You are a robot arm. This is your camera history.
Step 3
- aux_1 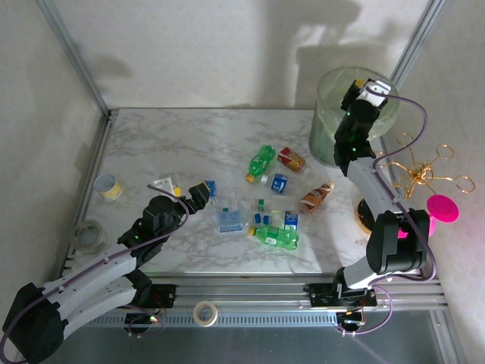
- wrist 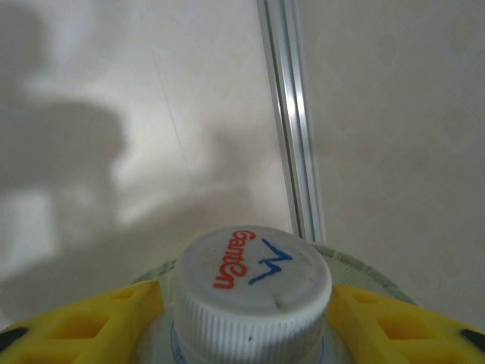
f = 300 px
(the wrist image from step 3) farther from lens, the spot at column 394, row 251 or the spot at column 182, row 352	the spot at column 394, row 251
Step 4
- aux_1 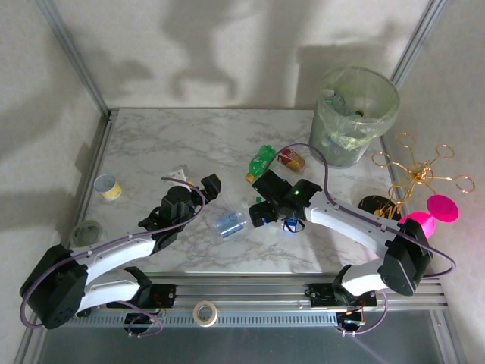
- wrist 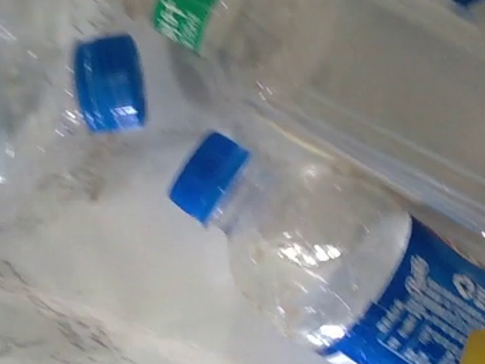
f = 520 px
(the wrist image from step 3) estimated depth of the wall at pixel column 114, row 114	334 millimetres
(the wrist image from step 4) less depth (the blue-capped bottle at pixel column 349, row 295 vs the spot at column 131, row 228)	the blue-capped bottle at pixel column 349, row 295
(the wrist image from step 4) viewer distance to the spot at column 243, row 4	157 millimetres
